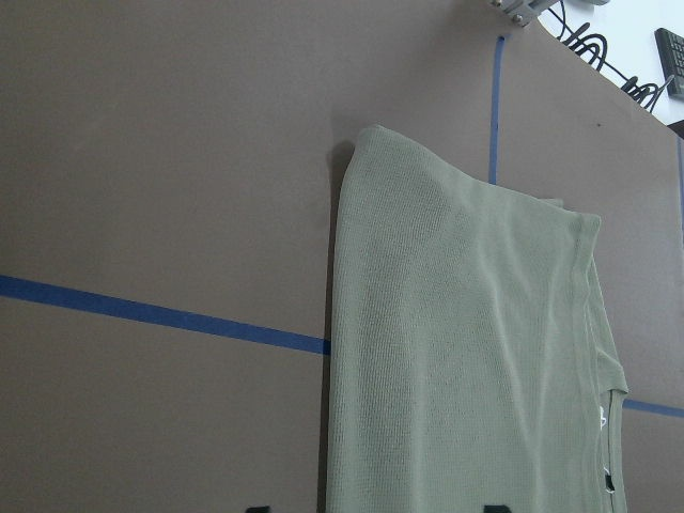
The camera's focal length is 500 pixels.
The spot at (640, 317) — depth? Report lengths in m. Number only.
0.580
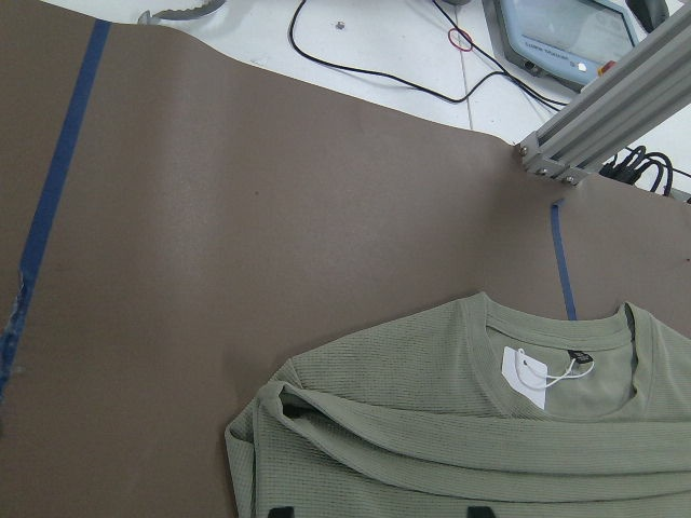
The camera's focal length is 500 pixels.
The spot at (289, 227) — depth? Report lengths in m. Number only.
0.351
